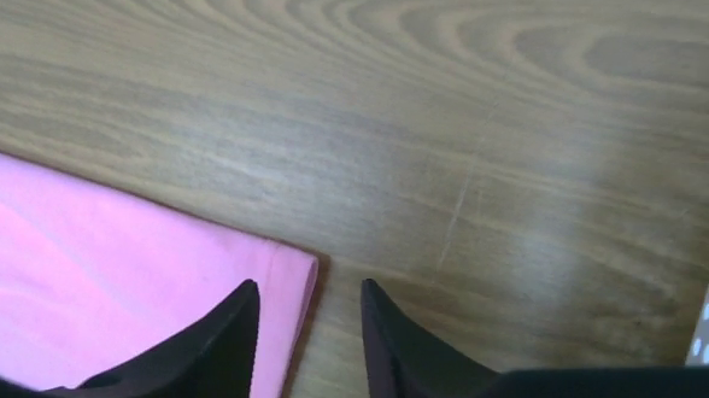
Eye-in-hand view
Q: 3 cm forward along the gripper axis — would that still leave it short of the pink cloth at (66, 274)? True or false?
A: True.
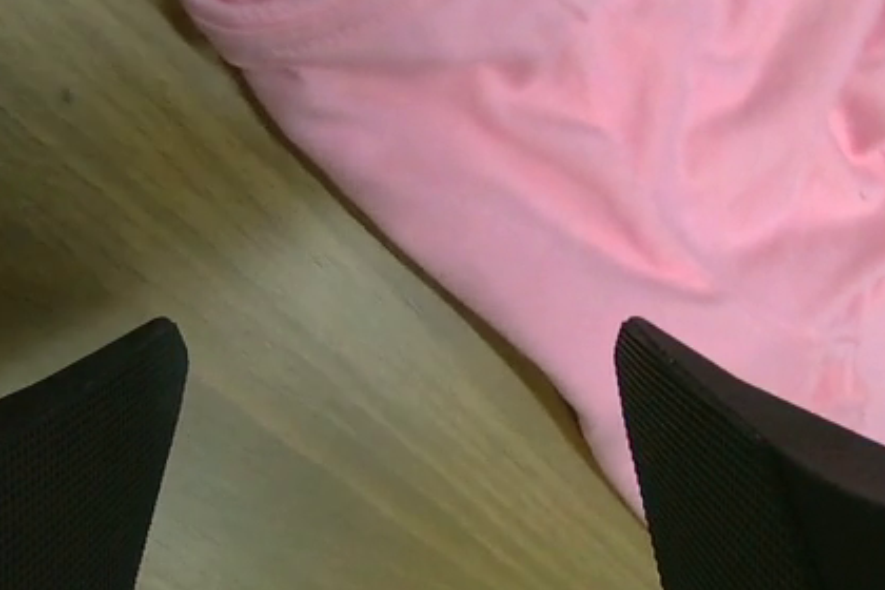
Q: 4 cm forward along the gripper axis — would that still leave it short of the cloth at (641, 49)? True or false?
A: True.
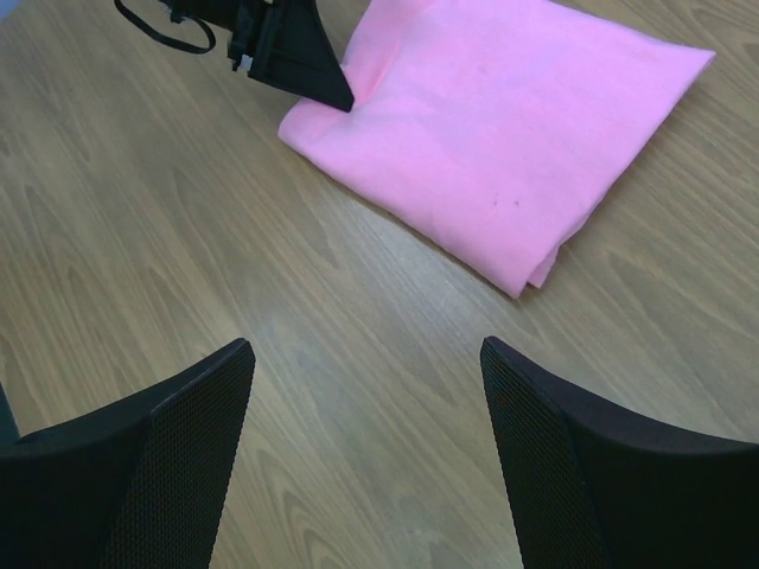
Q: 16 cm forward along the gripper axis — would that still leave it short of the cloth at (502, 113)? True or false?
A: True.
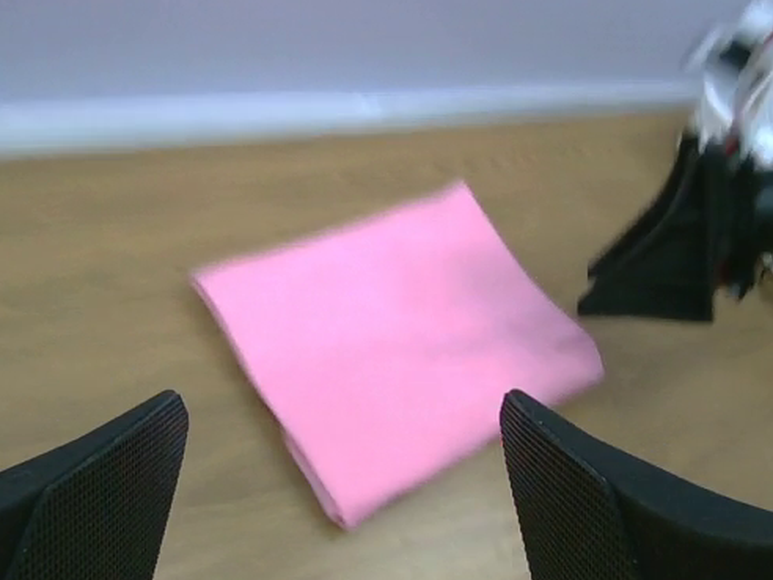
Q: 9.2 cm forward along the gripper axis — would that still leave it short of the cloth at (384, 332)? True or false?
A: True.
